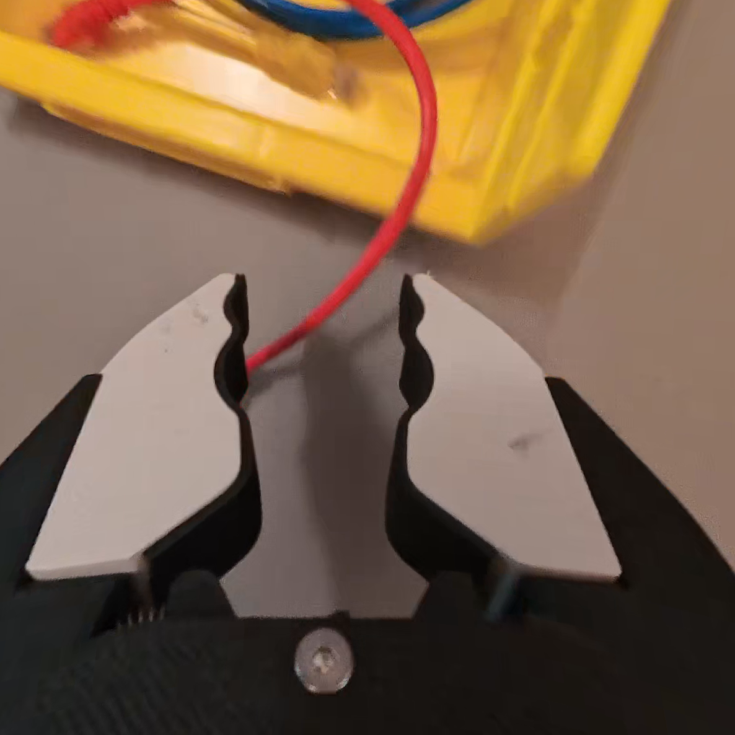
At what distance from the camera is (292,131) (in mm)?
140

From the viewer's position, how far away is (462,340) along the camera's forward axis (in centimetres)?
10.4

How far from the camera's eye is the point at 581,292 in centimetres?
20.1

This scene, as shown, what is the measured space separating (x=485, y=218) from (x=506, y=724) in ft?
0.377

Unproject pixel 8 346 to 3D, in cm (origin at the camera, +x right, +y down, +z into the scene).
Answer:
(-15.8, -1.0, 20.5)

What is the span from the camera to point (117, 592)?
0.201 ft

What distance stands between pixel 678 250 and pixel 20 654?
0.735 feet

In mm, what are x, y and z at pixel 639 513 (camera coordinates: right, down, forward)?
(37, 19, 75)

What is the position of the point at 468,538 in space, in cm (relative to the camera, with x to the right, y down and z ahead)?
(1.2, 2.2, 7.0)

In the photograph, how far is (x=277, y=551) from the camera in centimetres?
22.6

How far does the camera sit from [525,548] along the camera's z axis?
0.228ft

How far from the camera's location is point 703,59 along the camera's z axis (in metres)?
0.182

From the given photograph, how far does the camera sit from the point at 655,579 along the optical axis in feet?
0.223

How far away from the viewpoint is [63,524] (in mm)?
66

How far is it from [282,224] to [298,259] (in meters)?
0.016

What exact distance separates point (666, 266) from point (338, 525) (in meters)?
0.168

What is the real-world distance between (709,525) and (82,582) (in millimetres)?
237
